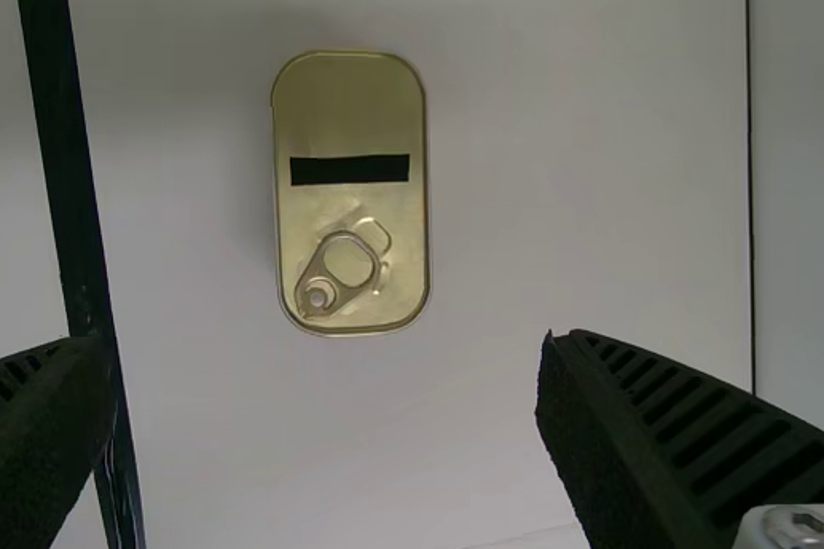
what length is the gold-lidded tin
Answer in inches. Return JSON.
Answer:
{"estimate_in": 3.9}
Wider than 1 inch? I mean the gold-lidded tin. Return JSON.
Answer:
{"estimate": true}
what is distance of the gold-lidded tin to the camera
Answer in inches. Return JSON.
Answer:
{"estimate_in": 9.0}
